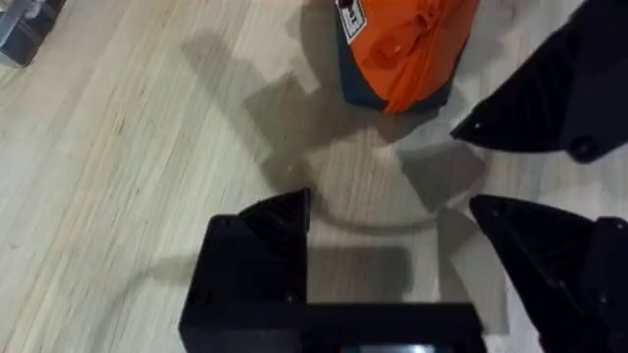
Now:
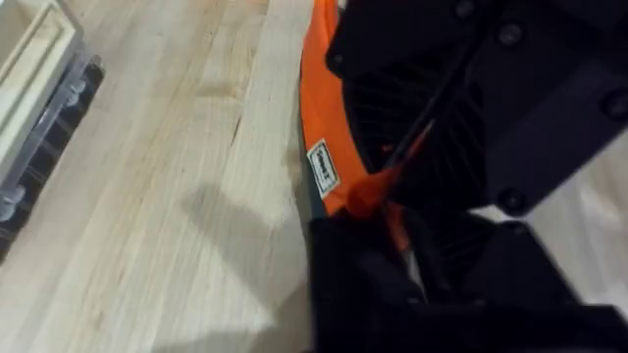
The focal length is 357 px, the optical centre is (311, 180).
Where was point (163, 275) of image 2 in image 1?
[182, 95]
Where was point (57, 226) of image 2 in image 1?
[81, 37]
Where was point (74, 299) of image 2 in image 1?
[98, 105]
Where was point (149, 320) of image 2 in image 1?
[168, 132]
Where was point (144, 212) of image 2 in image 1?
[166, 35]
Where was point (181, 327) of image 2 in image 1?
[197, 142]
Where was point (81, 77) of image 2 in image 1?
out of view
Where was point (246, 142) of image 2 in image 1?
out of view
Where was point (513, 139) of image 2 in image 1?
on the gripper
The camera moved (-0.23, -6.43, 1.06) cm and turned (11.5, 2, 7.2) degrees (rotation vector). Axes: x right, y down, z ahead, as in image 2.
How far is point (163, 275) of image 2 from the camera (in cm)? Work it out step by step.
Match in image 1: (182, 95)
Lens distortion: small
Corrected for the turn = (182, 95) rotated by (-11.5, -2, -7.2) degrees = (166, 185)
Shift in y = 185 − 275 = -90 px
Pixels from centre = 185 − 180 = 5 px
Depth = (focal length × move down − pixels from centre × move ahead) / shift = (357 × (-6.43) − 5 × 1.06) / (-90) = (-2295.51 − 5.3) / (-90) = -2300.81 / (-90) = 25.6 cm
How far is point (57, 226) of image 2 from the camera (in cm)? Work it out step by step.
Match in image 1: (81, 37)
Lens distortion: small
Corrected for the turn = (81, 37) rotated by (-11.5, -2, -7.2) degrees = (64, 142)
Shift in y = 142 − 226 = -84 px
Pixels from centre = 142 − 180 = -38 px
Depth = (focal length × move down − pixels from centre × move ahead) / shift = (357 × (-6.43) − (-38) × 1.06) / (-84) = (-2295.51 − (-40.28)) / (-84) = -2255.23 / (-84) = 26.8 cm
